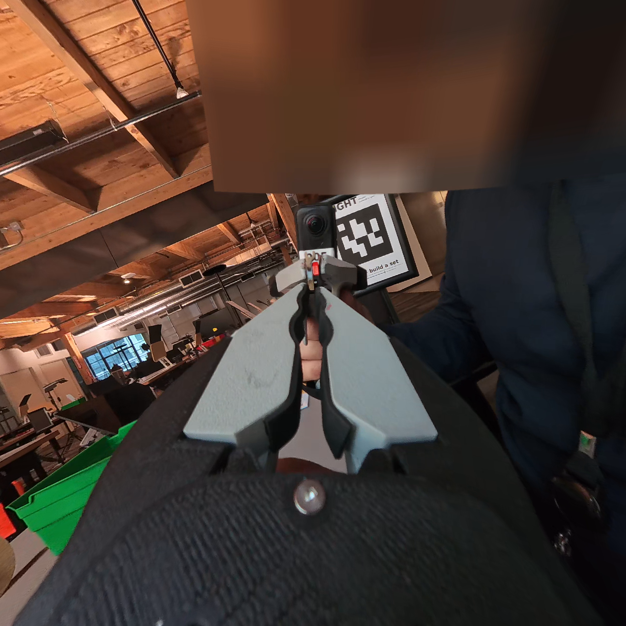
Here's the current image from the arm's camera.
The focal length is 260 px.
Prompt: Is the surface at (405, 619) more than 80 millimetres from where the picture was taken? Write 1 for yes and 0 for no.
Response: 0

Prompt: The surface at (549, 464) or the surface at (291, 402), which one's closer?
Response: the surface at (291, 402)

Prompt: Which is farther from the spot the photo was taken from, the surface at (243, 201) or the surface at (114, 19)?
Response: the surface at (243, 201)

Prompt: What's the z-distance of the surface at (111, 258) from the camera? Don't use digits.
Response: three thousand eight hundred eighteen millimetres

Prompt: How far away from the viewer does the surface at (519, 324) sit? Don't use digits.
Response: two hundred eighteen millimetres

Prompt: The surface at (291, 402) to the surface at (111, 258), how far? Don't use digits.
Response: four thousand eight hundred nineteen millimetres

